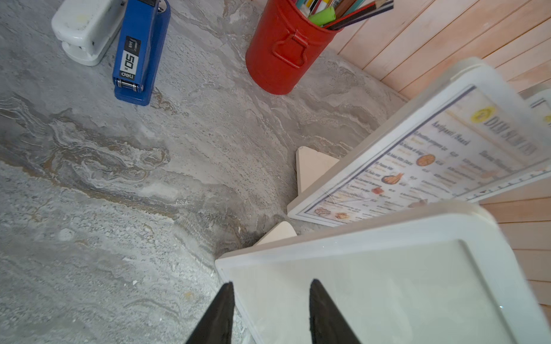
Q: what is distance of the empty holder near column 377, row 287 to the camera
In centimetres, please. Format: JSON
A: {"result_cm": 11.0}
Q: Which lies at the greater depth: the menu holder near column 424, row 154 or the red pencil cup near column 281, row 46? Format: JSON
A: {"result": "red pencil cup"}
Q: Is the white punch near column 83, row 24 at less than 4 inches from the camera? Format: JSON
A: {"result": false}
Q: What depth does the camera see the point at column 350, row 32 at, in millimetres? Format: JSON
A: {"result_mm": 411}
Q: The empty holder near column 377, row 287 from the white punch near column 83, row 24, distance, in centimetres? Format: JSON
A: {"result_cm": 30.8}
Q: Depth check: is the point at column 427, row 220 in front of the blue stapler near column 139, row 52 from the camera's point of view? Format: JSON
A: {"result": true}
